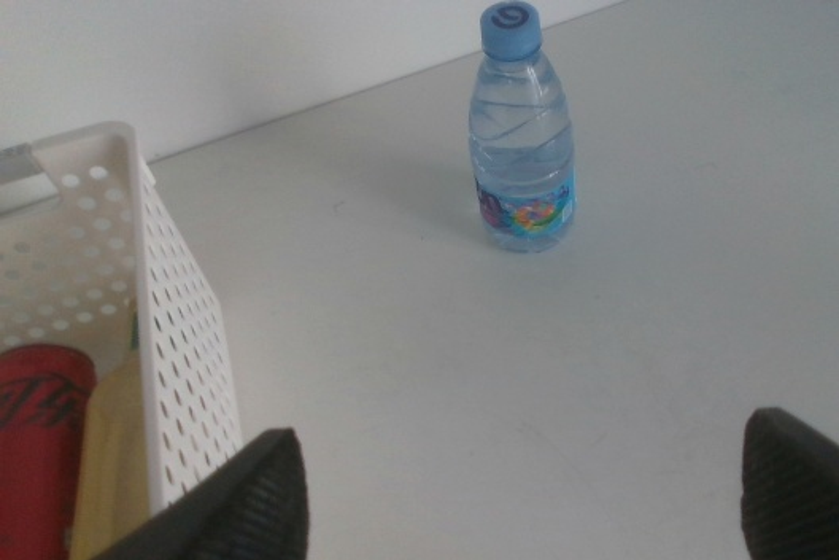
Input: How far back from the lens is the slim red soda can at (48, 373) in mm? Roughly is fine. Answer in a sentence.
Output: The estimated depth of the slim red soda can at (48, 373) from the camera is 411 millimeters.
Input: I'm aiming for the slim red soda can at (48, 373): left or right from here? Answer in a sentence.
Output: For alignment with the slim red soda can at (48, 373), the direction of travel is left.
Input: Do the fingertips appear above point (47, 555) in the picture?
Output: Yes.
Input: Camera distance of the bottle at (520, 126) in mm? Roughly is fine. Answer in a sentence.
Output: The image puts the bottle at (520, 126) at a depth of 410 millimeters.
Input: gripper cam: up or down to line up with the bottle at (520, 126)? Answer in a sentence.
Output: In the camera picture, the jaws need to travel toward the bottle at (520, 126) by going up.
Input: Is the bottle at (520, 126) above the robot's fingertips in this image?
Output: Yes.
